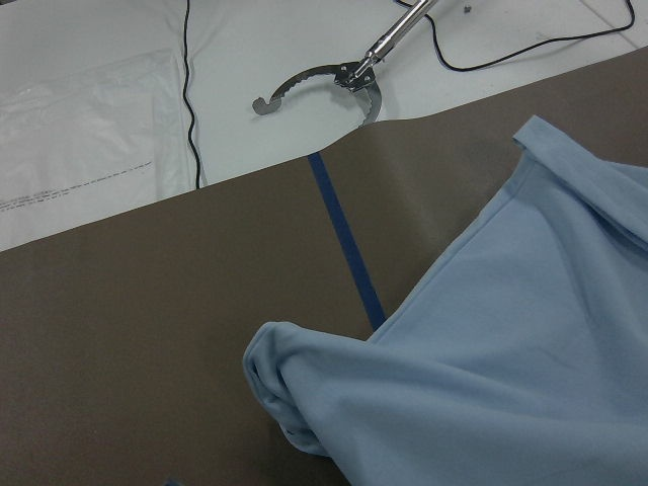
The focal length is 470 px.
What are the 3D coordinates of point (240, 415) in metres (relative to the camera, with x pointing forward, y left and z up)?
(0.276, 0.049, -0.100)

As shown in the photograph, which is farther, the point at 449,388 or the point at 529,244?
the point at 529,244

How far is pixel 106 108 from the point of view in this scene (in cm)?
62.1

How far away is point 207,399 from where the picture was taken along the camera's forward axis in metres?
0.283

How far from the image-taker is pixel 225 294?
320 mm

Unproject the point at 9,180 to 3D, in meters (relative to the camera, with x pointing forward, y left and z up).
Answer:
(0.573, 0.384, 0.079)

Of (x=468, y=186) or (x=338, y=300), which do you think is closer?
(x=338, y=300)

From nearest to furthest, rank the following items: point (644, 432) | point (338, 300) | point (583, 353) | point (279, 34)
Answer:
1. point (644, 432)
2. point (583, 353)
3. point (338, 300)
4. point (279, 34)

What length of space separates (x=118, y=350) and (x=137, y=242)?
0.279 feet

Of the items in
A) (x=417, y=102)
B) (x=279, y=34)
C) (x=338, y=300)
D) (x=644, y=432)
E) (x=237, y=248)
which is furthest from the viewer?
(x=279, y=34)

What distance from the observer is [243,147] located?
547 mm

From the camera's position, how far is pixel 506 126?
36.7 cm

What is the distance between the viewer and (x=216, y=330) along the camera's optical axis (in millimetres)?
306

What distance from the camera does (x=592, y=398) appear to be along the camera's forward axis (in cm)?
25.1

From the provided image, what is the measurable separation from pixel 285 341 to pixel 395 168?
16.7 centimetres

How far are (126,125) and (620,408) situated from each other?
1.928 ft

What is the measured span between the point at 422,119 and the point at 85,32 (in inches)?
24.34

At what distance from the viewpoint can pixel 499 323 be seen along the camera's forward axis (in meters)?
0.282

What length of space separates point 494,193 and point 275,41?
0.445 meters

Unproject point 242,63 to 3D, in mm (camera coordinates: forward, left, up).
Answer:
(636, 111, 246)

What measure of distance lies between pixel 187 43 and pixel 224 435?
588mm

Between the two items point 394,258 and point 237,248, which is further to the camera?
point 237,248

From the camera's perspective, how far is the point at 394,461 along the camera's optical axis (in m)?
0.243
